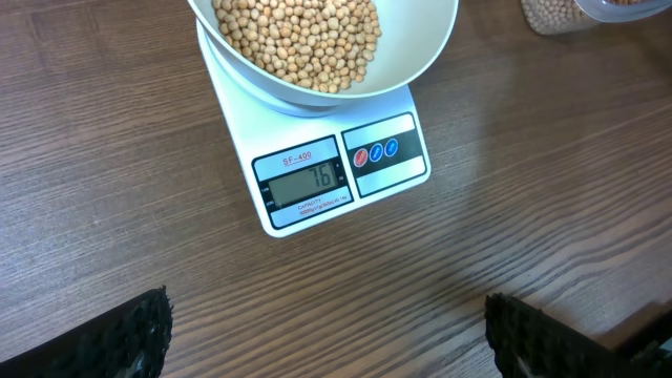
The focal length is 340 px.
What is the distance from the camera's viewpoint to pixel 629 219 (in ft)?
1.265

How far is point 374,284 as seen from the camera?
0.287 metres

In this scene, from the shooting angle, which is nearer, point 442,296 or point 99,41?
point 99,41

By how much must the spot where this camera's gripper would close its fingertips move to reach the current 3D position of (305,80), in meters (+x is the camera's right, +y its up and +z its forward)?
(-0.021, 0.108, 0.136)

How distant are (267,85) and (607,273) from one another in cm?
40.8

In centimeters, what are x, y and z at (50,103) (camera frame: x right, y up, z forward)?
(-19.4, 5.8, 22.8)

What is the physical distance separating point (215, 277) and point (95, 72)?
168 millimetres

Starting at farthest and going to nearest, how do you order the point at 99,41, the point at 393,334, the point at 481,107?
the point at 481,107 > the point at 393,334 > the point at 99,41

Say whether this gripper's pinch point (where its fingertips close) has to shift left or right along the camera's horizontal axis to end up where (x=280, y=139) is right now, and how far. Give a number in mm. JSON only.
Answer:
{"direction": "left", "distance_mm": 41}

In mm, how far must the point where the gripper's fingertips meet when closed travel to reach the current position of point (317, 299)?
184

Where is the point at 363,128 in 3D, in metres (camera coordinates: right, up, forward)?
(0.021, 0.049, 0.273)

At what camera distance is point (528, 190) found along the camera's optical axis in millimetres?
344

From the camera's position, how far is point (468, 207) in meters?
0.321

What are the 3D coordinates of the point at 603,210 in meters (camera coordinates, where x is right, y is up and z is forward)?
(0.295, -0.023, 0.374)

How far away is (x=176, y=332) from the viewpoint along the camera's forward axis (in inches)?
9.41

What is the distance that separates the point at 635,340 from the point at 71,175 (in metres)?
0.555

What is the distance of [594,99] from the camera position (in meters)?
0.385

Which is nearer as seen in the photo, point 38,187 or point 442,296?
point 38,187

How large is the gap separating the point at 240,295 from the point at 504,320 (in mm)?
205

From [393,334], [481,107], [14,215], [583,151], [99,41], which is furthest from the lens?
[583,151]

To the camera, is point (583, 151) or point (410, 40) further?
point (583, 151)

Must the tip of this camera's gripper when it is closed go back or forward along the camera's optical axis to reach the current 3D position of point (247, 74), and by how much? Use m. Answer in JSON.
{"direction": "forward", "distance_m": 0.088}

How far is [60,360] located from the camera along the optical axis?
0.059m

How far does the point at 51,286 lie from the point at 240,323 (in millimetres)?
125

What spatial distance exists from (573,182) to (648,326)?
0.617ft

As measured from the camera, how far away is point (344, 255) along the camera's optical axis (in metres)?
0.281

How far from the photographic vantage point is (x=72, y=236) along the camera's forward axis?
0.225 m
